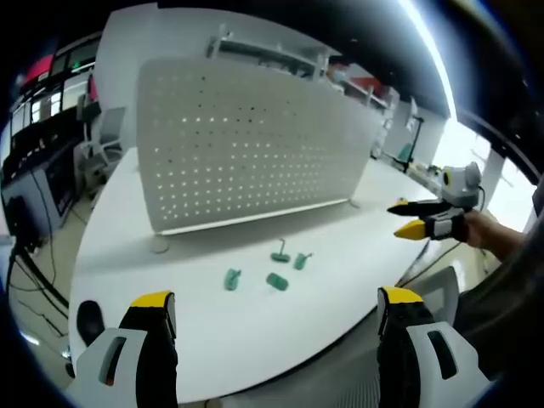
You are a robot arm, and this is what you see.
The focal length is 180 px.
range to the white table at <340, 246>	464 mm
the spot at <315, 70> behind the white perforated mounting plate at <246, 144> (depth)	1674 mm
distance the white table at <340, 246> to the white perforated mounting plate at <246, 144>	353 mm
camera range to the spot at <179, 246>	358 mm
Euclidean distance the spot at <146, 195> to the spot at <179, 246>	133 mm
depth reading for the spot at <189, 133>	280 mm
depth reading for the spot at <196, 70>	217 mm
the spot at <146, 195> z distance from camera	298 mm
